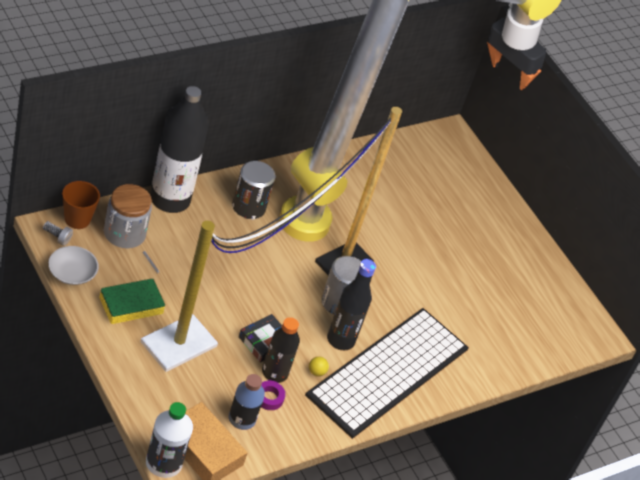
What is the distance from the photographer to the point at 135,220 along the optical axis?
3.248 meters

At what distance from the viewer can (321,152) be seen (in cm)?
328.2

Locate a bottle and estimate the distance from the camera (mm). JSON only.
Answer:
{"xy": [169, 441], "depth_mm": 2883}

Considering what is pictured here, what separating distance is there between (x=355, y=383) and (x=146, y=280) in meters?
0.463

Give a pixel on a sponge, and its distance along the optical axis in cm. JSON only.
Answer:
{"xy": [132, 301], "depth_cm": 318.7}

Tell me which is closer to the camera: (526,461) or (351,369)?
(351,369)

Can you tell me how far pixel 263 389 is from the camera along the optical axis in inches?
119.64

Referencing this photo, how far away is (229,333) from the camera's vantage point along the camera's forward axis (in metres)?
3.224

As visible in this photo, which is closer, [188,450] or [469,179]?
[188,450]

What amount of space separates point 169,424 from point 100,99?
685mm

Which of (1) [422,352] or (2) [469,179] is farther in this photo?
(2) [469,179]

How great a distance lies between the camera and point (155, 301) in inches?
125.97

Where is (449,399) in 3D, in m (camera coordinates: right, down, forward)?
(0.258, 0.318, 3.234)

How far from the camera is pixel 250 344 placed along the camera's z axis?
3195 mm

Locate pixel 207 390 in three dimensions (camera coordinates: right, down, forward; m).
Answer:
(-0.216, 0.289, 3.120)

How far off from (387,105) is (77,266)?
829 mm

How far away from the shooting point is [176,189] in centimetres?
335.2

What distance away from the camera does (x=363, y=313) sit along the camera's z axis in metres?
3.180

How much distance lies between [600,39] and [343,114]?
2.587 metres
